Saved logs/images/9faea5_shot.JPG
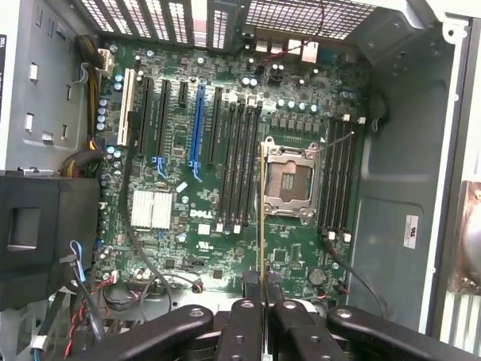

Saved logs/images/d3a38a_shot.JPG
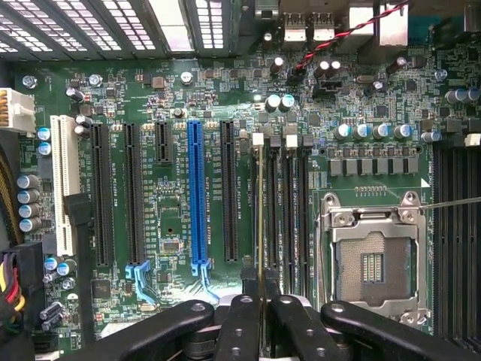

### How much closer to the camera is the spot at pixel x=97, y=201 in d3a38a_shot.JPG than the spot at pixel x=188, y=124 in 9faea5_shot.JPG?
186 mm

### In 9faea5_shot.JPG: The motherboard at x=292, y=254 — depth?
approximately 388 mm

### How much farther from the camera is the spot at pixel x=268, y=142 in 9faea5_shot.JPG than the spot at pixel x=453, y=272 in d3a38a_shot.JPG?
180 mm

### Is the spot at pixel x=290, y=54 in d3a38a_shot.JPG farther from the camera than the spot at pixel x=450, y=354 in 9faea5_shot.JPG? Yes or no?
yes

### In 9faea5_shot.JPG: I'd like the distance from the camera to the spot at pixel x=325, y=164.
approximately 388 mm

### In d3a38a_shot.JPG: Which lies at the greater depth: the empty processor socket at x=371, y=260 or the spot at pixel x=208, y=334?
the empty processor socket at x=371, y=260

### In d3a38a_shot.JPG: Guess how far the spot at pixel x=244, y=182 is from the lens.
approximately 195 mm

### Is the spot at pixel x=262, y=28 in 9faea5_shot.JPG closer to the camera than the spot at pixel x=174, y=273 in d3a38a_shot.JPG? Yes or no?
no

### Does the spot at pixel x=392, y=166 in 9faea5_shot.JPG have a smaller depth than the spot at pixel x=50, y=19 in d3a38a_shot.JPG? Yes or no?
no

